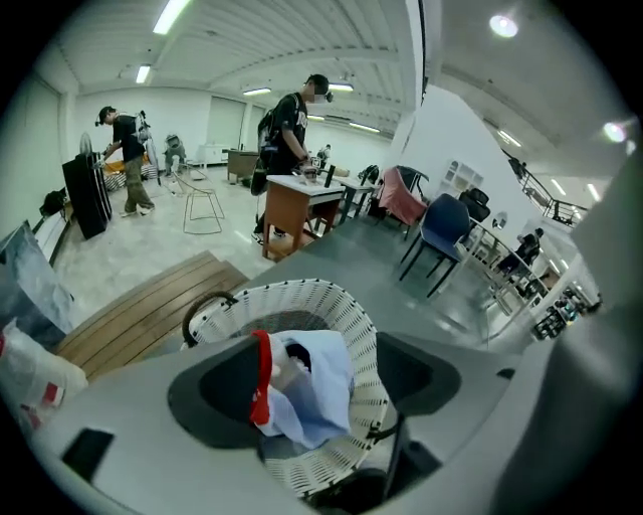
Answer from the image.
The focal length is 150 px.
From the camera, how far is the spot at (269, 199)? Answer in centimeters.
about 111.2cm

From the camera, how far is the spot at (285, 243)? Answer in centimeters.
about 148.4cm

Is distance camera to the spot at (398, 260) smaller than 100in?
yes

